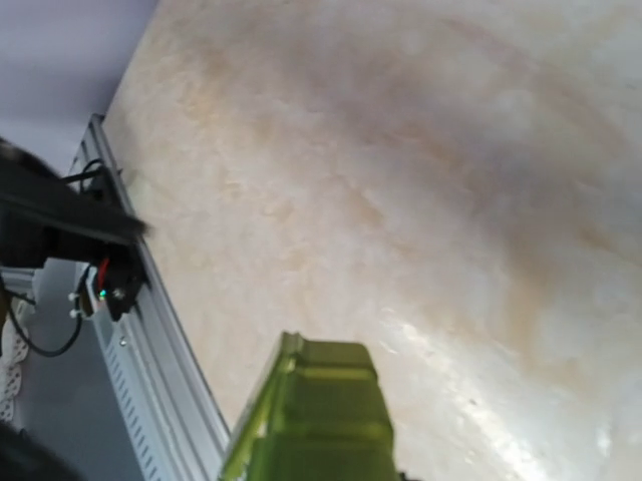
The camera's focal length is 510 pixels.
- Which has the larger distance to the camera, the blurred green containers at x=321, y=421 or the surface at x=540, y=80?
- the surface at x=540, y=80
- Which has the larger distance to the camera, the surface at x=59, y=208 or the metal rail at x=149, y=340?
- the metal rail at x=149, y=340
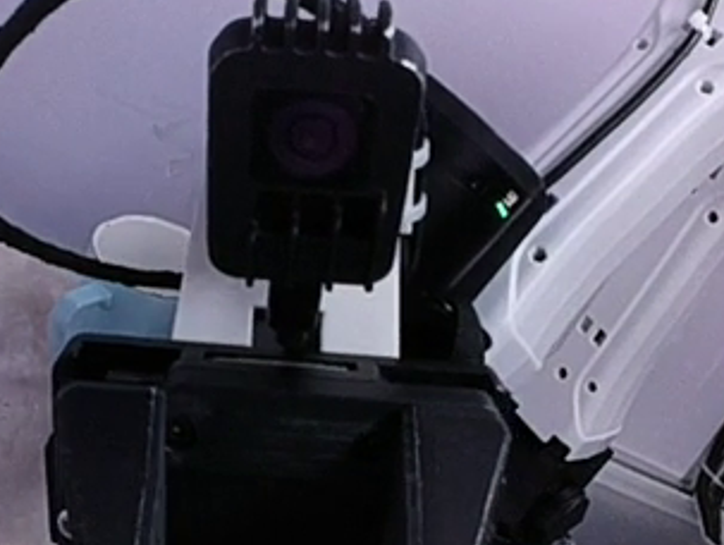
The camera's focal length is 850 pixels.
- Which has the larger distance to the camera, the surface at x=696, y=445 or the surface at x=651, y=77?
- the surface at x=696, y=445
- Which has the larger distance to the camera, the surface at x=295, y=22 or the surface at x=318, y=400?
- the surface at x=318, y=400
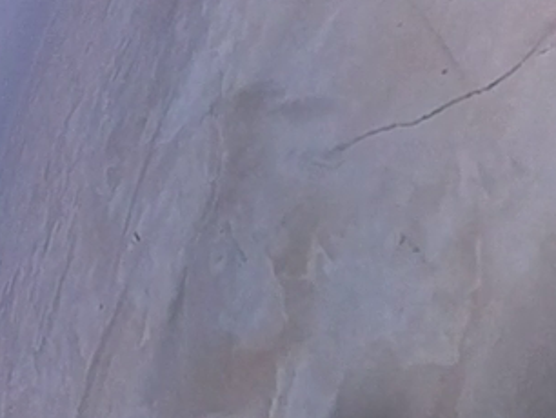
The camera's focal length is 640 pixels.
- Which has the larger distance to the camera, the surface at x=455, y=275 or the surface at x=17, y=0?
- the surface at x=17, y=0
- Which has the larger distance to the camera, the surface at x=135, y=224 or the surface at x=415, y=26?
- the surface at x=135, y=224
